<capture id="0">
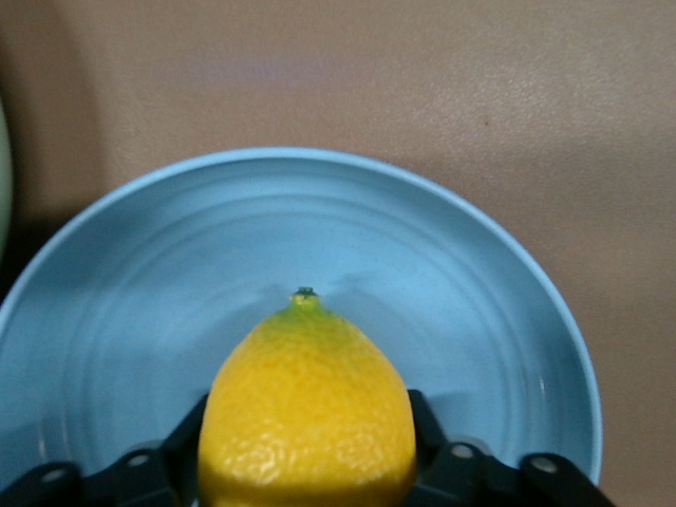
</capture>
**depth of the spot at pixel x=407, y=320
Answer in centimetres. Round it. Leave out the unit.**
14

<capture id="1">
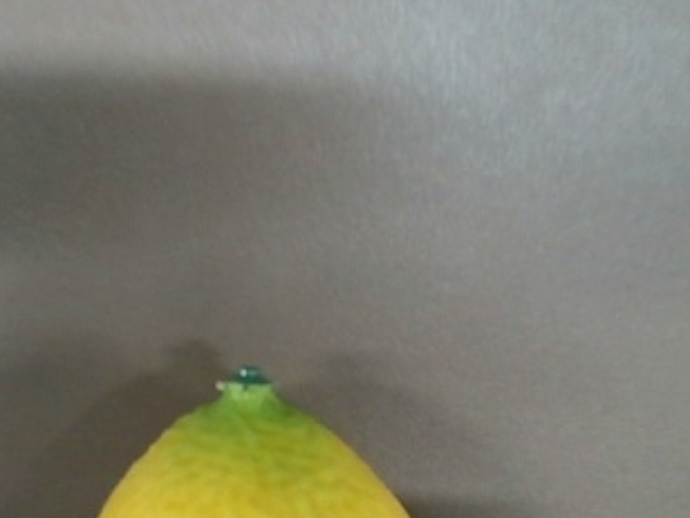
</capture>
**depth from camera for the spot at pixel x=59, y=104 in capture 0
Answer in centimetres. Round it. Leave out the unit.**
13

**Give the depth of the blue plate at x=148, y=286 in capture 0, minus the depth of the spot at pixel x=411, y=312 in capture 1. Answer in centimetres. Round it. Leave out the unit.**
-3

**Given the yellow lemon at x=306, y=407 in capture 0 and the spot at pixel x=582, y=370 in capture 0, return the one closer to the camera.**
yellow lemon at x=306, y=407 in capture 0

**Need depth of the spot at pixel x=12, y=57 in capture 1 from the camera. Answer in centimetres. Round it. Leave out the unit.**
15

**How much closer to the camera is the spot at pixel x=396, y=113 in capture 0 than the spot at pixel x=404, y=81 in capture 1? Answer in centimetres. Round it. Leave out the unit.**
2

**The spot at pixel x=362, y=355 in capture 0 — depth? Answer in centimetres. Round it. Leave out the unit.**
11

